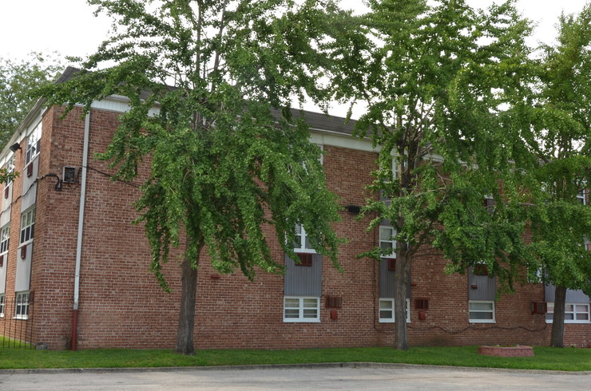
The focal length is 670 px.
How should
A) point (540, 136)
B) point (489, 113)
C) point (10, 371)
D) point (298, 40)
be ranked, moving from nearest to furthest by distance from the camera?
point (10, 371), point (298, 40), point (489, 113), point (540, 136)

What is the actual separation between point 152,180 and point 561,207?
14.1 m

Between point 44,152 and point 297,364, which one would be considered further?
point 44,152

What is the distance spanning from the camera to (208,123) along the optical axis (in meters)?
20.1

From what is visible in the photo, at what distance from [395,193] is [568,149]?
8.68m

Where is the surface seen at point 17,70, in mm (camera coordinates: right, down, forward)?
(-16932, -7631, 41862)

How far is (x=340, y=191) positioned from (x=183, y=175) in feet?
33.3

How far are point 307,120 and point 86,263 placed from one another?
1025 centimetres

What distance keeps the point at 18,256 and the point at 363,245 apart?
1289 cm

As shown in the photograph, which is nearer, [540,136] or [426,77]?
[426,77]

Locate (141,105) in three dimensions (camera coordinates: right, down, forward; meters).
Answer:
(-4.01, -2.35, 17.80)

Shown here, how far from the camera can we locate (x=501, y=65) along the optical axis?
2240cm

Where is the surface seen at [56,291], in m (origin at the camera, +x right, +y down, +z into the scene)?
(-7.33, 2.95, 20.91)

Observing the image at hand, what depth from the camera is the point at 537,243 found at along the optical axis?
72.6 feet

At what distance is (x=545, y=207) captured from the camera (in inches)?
900

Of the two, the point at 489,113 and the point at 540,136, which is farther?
the point at 540,136

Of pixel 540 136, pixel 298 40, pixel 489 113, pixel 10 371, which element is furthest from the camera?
pixel 540 136

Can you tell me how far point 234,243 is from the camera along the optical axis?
1746cm

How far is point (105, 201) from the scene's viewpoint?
22089 millimetres

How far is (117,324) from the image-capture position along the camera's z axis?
70.6ft

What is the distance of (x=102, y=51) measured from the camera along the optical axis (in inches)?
751

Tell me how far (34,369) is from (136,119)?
261 inches

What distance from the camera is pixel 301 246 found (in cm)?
2529
